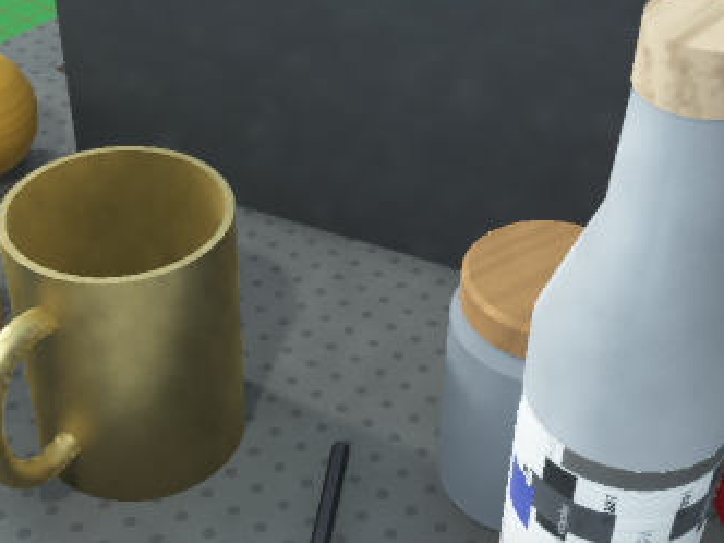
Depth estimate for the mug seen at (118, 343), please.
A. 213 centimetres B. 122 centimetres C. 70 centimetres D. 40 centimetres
D. 40 centimetres
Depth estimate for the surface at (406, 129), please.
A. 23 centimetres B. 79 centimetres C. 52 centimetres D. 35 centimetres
C. 52 centimetres
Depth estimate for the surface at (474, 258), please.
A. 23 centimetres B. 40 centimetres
B. 40 centimetres
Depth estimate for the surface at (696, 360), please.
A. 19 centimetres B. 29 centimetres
B. 29 centimetres
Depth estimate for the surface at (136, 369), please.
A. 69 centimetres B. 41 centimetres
B. 41 centimetres
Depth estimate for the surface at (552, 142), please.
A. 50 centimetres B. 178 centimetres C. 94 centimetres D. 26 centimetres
A. 50 centimetres
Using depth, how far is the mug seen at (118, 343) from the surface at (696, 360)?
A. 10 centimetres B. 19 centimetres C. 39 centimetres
B. 19 centimetres
